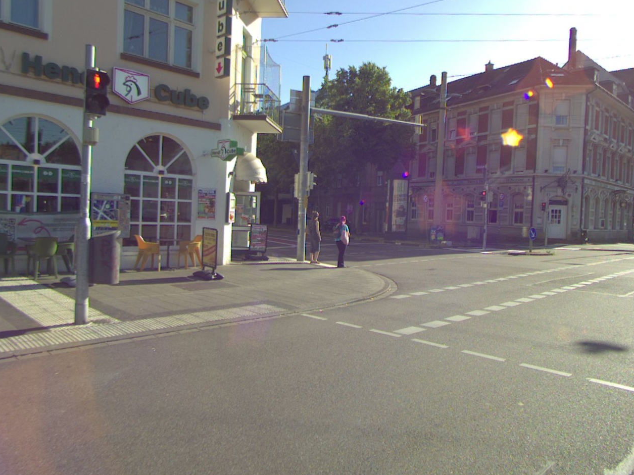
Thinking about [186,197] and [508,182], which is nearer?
[186,197]

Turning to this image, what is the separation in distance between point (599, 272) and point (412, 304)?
30.0 feet

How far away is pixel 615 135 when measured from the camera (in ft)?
134

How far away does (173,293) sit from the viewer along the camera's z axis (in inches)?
357

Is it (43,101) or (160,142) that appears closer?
(43,101)

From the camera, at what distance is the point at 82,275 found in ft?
21.8

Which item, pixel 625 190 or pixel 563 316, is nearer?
pixel 563 316

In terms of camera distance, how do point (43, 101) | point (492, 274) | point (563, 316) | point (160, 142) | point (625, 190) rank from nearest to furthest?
point (563, 316) → point (43, 101) → point (160, 142) → point (492, 274) → point (625, 190)

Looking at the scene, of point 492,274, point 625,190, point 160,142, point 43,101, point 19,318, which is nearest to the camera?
point 19,318

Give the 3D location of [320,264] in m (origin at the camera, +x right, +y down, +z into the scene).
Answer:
(0.08, 0.80, 15.54)

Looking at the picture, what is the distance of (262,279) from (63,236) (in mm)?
4738

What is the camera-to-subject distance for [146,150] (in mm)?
15454

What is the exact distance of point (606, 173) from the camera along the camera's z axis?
40.1 meters

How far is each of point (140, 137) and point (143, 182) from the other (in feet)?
9.40

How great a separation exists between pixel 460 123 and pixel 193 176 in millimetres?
35002

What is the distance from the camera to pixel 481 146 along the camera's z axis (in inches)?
1650

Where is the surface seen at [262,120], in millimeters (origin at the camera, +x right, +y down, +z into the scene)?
(-1652, -3391, 15016)

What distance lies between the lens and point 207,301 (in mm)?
8316

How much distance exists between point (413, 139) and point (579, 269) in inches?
1030

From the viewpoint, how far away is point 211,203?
14143 millimetres

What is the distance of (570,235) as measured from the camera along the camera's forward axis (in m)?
36.7

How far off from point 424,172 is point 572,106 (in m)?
14.7

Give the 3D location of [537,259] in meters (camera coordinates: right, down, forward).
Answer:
(8.31, 0.81, 19.08)
